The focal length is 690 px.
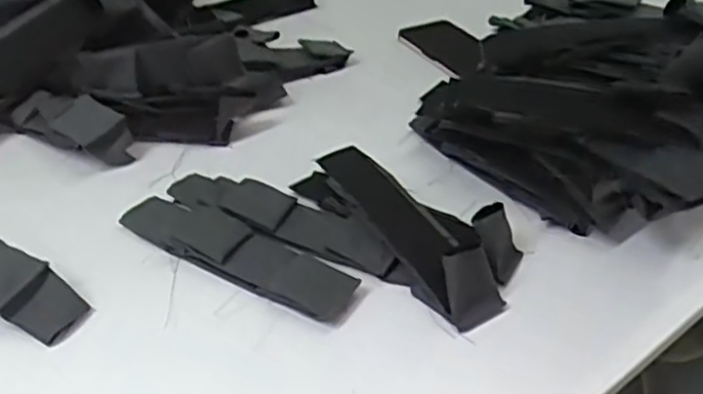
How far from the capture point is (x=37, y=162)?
650 millimetres

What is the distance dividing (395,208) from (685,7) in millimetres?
267

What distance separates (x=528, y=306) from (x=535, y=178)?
132mm

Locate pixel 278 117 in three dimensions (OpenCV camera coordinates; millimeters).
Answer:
(-76, -83, 720)

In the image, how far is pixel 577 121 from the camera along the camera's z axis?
0.56 metres

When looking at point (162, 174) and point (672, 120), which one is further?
point (162, 174)

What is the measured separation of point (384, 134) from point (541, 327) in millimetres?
283

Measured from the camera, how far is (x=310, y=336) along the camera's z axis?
48.7cm

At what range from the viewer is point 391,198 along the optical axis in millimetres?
570

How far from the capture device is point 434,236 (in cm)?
53.8

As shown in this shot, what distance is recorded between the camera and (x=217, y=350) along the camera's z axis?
18.75 inches

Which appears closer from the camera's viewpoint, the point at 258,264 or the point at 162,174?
the point at 258,264

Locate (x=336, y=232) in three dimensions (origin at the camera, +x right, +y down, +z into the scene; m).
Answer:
(-0.012, 0.028, 0.549)

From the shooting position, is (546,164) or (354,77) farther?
(354,77)

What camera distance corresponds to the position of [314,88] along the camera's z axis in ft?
2.52

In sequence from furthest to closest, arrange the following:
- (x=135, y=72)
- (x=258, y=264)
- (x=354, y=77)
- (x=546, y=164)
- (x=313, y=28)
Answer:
(x=313, y=28) → (x=354, y=77) → (x=135, y=72) → (x=546, y=164) → (x=258, y=264)

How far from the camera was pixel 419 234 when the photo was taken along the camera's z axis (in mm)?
539

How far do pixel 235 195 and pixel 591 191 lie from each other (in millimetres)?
295

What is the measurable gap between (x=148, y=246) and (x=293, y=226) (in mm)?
115

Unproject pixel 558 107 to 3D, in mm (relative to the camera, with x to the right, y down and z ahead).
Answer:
(171, -74, 574)

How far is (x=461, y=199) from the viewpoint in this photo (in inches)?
24.73

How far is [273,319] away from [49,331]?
0.500ft

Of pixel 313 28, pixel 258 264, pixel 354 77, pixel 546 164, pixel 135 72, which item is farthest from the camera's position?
pixel 313 28
